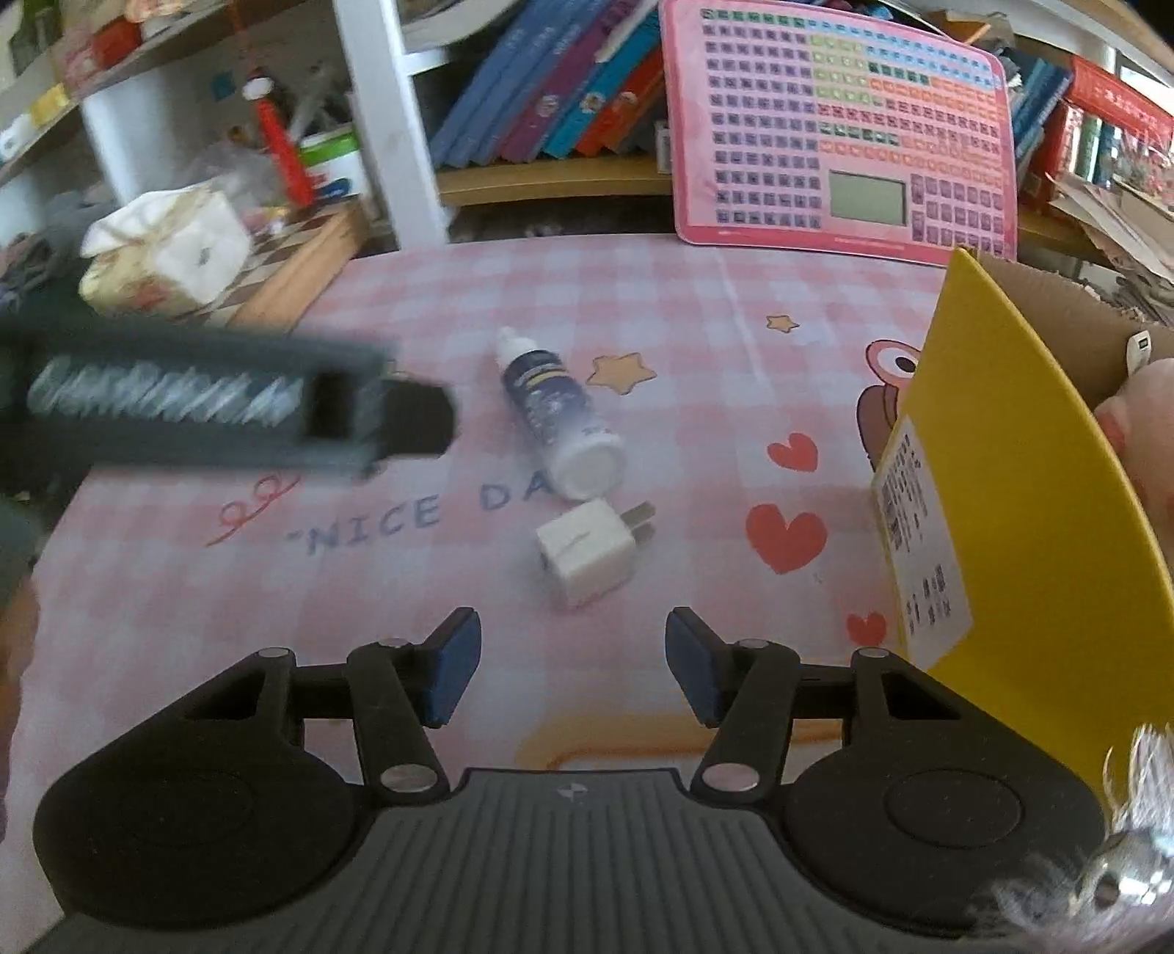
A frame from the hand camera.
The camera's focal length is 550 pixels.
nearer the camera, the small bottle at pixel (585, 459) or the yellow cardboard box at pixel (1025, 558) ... yellow cardboard box
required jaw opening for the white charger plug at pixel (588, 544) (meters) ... 0.03
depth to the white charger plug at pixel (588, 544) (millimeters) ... 189
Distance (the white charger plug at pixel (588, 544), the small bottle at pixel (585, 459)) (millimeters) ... 41
